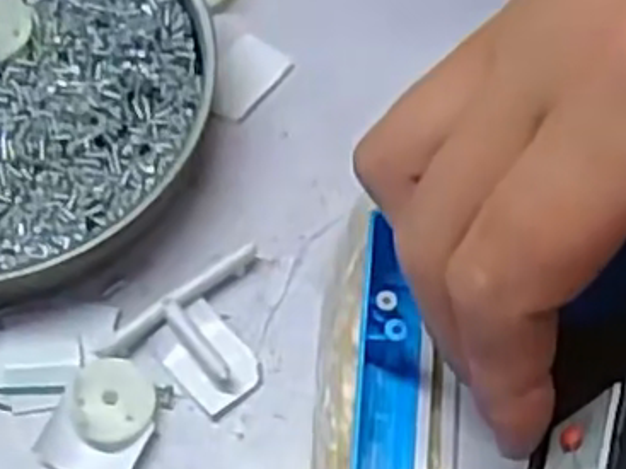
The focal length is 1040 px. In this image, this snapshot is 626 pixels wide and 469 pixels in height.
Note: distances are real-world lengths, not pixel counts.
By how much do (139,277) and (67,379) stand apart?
37 millimetres

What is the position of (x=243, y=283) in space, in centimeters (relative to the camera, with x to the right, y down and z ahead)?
(-1.9, 1.4, 29.1)

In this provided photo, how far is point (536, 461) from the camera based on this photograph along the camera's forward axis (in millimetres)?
210

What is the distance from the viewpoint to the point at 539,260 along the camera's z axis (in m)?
0.181

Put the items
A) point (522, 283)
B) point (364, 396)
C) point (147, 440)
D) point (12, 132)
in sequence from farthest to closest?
point (12, 132) > point (147, 440) > point (364, 396) > point (522, 283)

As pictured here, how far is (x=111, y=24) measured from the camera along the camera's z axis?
317mm

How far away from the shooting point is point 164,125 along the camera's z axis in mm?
310

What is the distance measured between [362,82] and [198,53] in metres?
0.050

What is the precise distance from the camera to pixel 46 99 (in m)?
0.310

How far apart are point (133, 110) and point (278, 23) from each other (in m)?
0.055

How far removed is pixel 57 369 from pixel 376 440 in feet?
0.298

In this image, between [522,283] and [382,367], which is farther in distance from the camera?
[382,367]

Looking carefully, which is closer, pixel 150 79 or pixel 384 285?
pixel 384 285

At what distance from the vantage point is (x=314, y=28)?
1.090ft

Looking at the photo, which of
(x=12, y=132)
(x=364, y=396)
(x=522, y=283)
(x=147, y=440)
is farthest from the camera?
(x=12, y=132)

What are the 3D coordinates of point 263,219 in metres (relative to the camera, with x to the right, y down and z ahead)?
(-0.014, -0.004, 0.302)

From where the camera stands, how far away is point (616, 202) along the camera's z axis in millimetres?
177

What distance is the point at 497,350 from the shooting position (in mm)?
194

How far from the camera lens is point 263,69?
32.6 cm

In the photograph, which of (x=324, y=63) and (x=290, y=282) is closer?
(x=290, y=282)

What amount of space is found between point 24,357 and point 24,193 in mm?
52

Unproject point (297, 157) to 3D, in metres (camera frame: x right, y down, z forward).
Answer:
(-0.005, -0.022, 0.312)

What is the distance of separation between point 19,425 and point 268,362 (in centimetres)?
6.9
